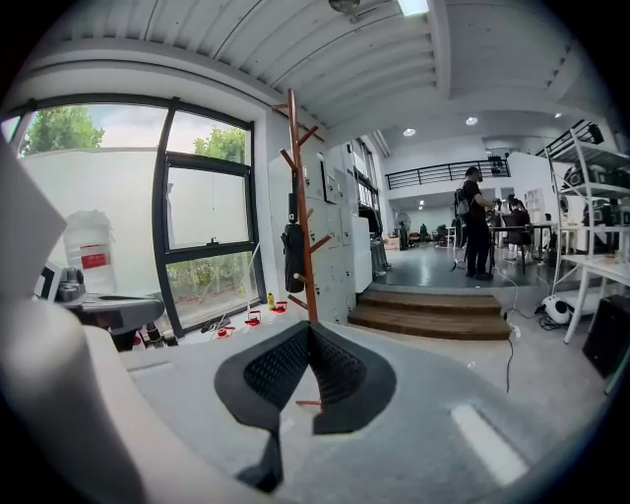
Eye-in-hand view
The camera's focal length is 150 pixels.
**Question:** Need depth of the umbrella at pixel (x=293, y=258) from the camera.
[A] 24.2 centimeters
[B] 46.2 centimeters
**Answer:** B

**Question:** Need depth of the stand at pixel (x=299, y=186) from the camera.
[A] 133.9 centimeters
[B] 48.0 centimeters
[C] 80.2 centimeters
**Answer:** B

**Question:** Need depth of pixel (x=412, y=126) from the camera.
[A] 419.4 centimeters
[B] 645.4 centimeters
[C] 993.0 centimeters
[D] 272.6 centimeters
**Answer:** A

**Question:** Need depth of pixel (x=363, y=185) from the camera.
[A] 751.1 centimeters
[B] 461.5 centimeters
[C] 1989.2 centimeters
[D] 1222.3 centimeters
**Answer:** B

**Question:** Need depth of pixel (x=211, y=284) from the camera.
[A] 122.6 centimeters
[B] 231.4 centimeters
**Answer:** A

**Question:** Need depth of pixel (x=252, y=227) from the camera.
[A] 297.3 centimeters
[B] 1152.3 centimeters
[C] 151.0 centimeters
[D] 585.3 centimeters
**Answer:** C

